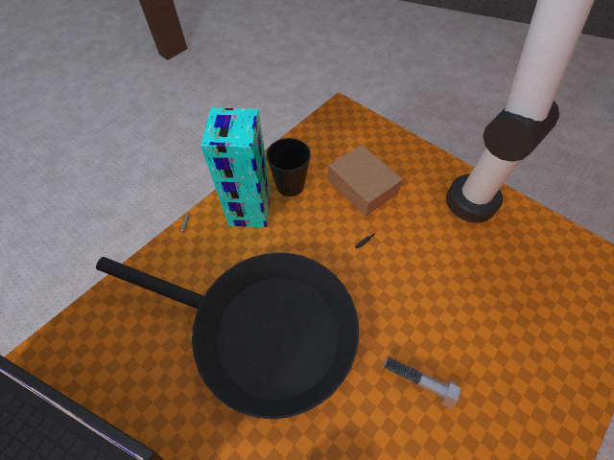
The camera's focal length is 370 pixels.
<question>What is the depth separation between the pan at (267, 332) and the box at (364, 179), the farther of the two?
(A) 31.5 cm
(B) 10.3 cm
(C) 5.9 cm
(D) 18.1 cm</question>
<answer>(B)</answer>
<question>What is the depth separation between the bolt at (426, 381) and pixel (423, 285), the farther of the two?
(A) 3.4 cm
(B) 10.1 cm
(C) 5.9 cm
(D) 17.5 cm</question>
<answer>(B)</answer>
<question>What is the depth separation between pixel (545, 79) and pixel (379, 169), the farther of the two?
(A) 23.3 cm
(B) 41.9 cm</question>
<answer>(A)</answer>
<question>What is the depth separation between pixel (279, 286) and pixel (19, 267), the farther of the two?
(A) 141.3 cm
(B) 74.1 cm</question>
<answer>(B)</answer>
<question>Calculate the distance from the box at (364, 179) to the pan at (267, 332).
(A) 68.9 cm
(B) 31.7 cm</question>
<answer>(B)</answer>
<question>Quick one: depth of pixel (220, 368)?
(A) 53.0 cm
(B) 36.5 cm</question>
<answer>(A)</answer>
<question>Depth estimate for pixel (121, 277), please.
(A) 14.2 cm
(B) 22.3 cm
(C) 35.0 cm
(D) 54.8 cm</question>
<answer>(D)</answer>
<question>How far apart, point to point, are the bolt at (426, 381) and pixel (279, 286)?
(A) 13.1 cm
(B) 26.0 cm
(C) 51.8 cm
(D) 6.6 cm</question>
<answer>(B)</answer>
